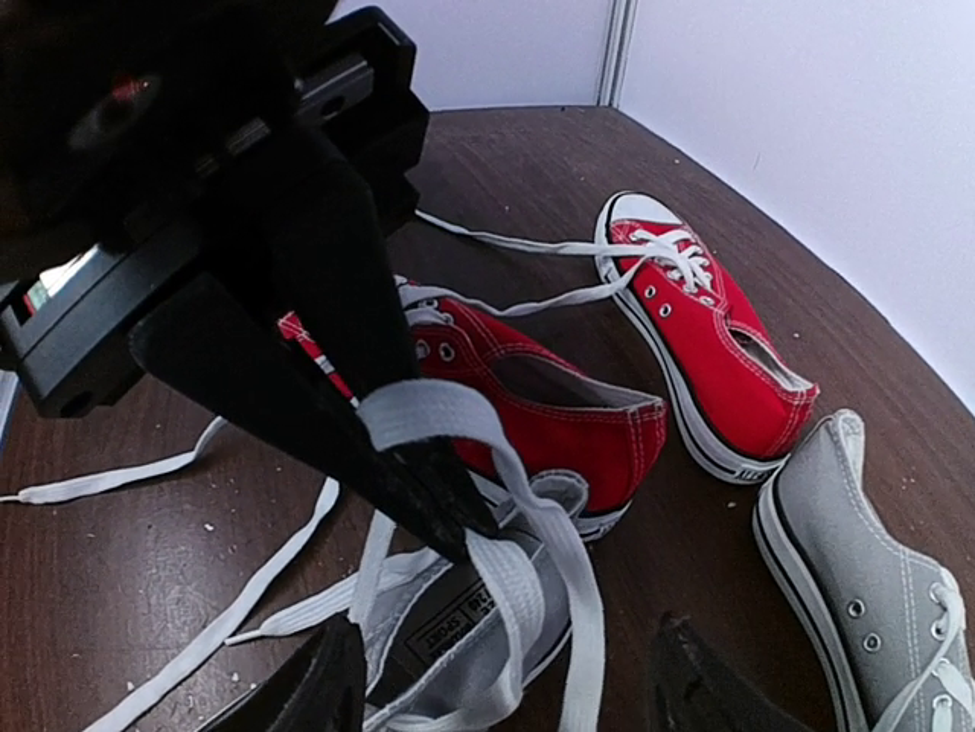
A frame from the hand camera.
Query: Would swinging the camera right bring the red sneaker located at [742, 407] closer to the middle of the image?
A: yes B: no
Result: A
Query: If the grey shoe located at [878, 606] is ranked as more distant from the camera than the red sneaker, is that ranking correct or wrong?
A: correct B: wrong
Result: B
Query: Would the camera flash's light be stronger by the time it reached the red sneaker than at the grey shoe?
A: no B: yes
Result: A
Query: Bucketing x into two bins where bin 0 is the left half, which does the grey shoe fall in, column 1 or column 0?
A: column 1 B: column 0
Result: A
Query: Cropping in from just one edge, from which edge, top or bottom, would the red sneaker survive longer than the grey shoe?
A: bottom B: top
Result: A
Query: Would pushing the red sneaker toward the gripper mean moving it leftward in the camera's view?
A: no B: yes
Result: B
